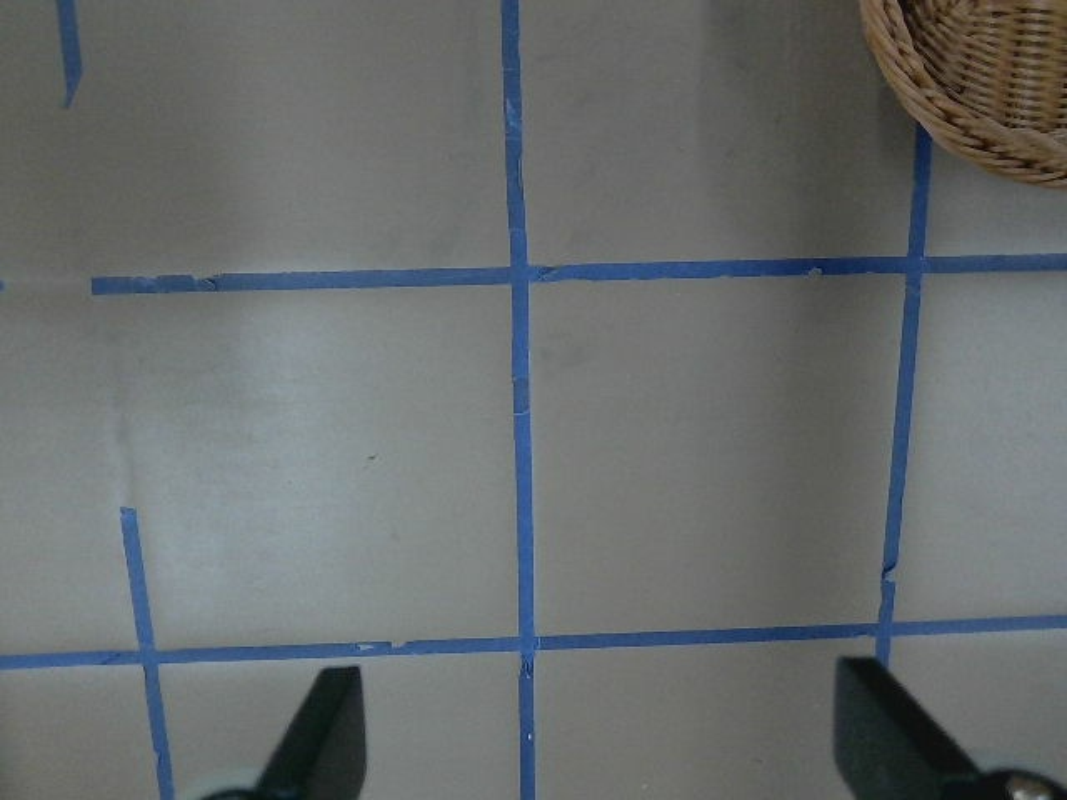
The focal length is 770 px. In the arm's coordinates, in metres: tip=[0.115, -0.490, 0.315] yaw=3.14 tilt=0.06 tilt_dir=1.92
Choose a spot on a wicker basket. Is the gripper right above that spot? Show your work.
Wicker basket: pixel (976, 67)
Going straight down, the gripper lands at: (547, 418)
Error right in the image ≈ 0.242 m
Error up in the image ≈ 0.196 m
Image right, in the arm's axes = (cos(yaw), sin(yaw)) = (cos(3.14), sin(3.14)) = (-1.000, 0.002)
Image up, in the arm's axes = (-sin(yaw), cos(yaw)) = (-0.002, -1.000)
Move = error right × image right + error up × image up = 0.242 × (-1.000, 0.002) + 0.196 × (-0.002, -1.000) = (-0.242, -0.196) m
Target = tip + move = (0.115, -0.490) + (-0.242, -0.196) = (-0.127, -0.686) m
Length of the move = √((-0.242)² + (-0.196)²) = 0.311 m
Lined up (within 0.02 m)? 0.311 ≥ 0.02, so no
